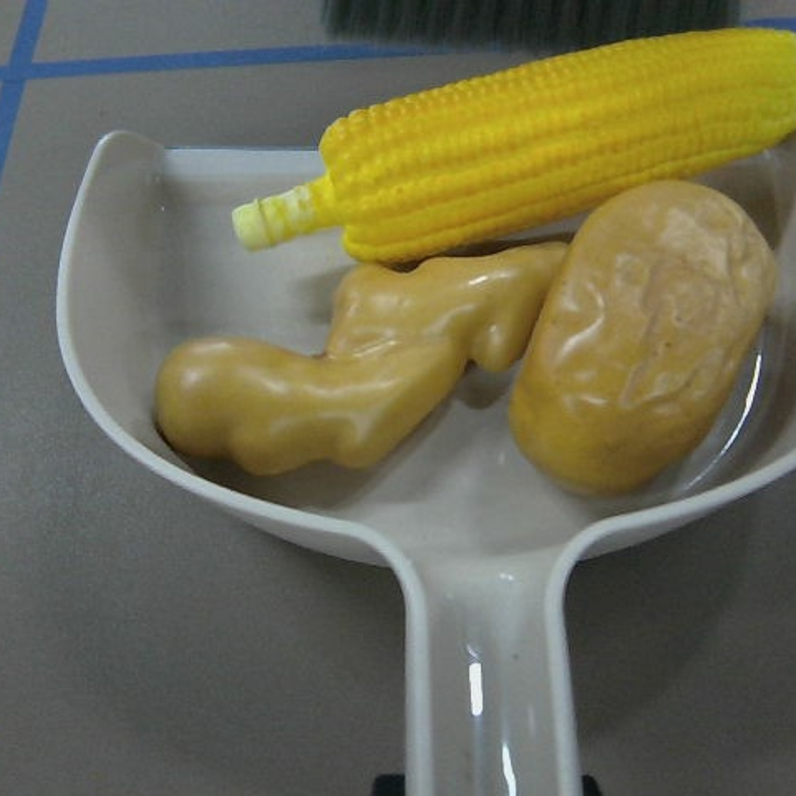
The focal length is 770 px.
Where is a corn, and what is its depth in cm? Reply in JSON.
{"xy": [480, 158], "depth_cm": 22.2}
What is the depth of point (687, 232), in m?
0.189
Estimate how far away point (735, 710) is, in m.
0.205
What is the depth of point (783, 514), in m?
0.230
